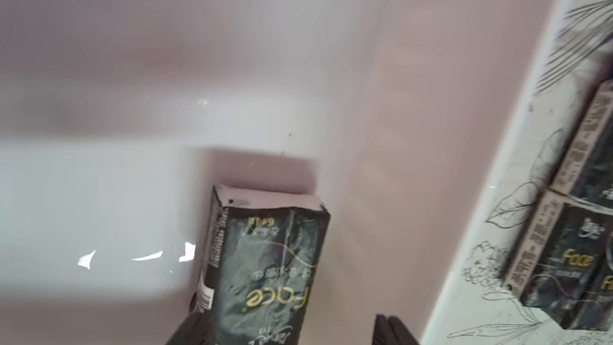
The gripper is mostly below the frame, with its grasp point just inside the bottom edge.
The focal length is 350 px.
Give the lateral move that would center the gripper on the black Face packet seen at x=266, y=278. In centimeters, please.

Roughly 1.2 centimeters left.

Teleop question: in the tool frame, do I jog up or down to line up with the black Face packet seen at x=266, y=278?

Move down.

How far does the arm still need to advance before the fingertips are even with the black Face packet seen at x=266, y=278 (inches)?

Something like 1.5 inches.

